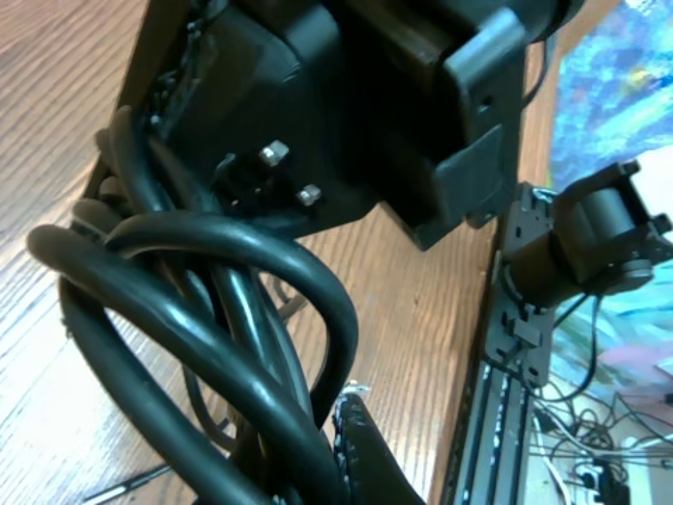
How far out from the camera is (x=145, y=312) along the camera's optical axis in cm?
7.4

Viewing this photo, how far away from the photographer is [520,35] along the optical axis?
7.1cm

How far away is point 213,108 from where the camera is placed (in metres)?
0.09

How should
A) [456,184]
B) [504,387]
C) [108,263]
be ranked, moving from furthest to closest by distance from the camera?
[504,387], [456,184], [108,263]

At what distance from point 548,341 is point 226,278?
424 mm

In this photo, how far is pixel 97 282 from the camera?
7.5 cm

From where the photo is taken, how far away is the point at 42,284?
1.012 ft

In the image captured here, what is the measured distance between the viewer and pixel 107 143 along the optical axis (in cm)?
10.3

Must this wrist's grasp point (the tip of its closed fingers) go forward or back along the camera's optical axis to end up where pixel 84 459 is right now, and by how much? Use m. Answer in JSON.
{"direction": "forward", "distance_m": 0.178}

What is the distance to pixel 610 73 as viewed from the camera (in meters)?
0.82

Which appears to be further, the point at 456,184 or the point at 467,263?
the point at 467,263

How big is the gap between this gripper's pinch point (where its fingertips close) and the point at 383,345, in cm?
30.5

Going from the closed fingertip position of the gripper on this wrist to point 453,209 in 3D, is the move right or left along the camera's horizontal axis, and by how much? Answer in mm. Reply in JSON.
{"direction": "right", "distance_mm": 30}

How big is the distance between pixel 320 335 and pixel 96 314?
0.30 metres

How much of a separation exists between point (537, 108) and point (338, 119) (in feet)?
2.21

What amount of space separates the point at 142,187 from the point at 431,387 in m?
0.35

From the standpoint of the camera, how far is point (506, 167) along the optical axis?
4.01 inches

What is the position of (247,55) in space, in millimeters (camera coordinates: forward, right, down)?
(80, -16, -35)

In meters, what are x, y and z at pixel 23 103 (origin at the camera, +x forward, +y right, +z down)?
(0.364, -0.258, -0.123)

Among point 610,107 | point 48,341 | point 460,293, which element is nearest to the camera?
point 48,341

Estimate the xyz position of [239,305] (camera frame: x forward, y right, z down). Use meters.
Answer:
(0.082, -0.018, 0.010)

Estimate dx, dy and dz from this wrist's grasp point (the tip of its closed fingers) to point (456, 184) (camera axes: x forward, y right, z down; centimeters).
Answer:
(0.3, 2.9, -4.8)

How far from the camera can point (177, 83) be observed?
95 mm

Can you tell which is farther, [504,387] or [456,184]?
[504,387]

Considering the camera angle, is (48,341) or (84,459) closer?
(84,459)

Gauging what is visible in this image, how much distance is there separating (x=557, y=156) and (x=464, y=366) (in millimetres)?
707

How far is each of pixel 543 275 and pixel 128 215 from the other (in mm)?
380
